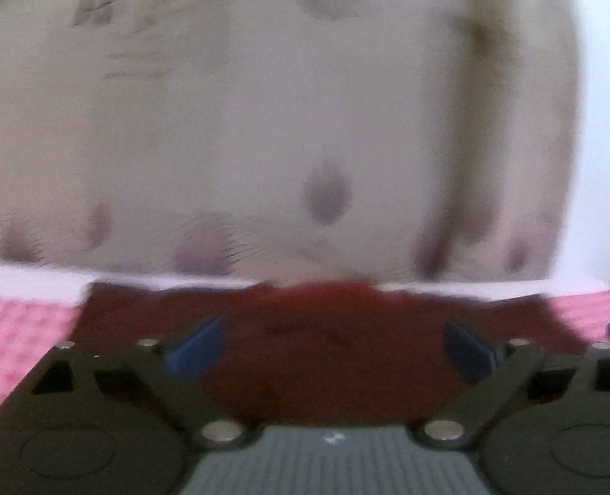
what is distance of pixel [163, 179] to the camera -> approximately 37.7cm
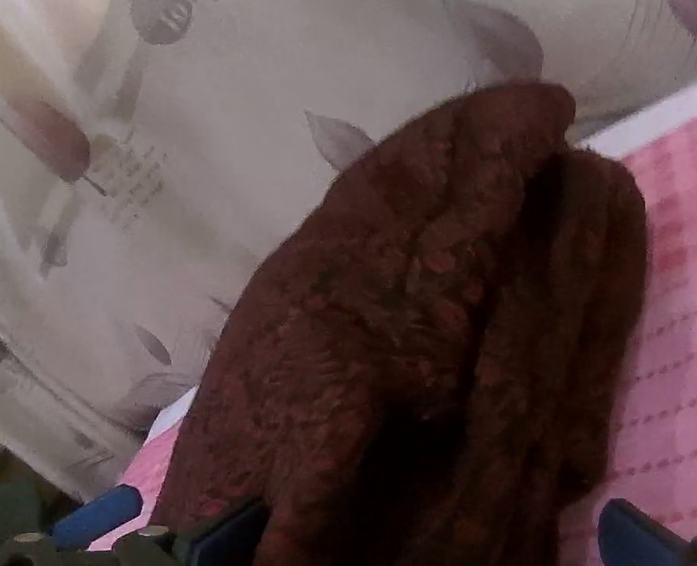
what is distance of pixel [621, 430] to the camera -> approximately 16.8cm
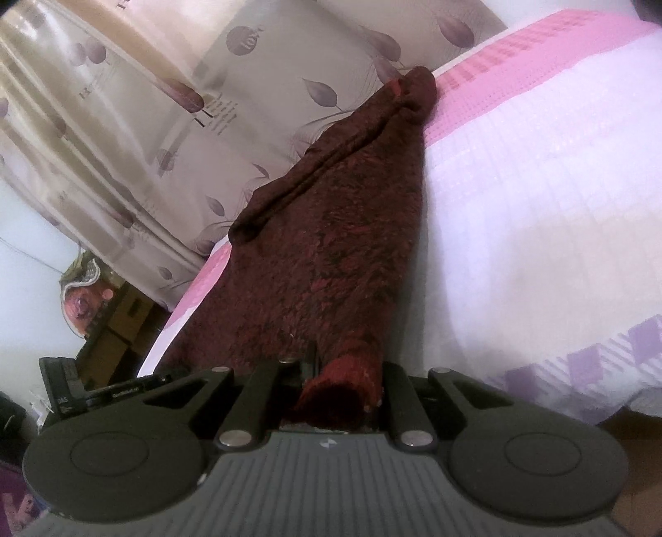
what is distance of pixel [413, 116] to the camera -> approximately 30.0cm
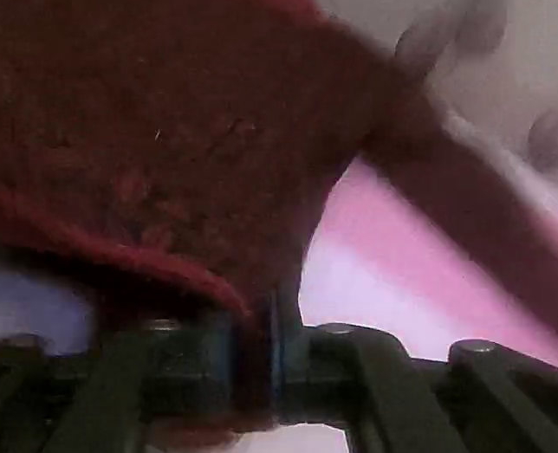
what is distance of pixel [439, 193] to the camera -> approximately 46.3cm
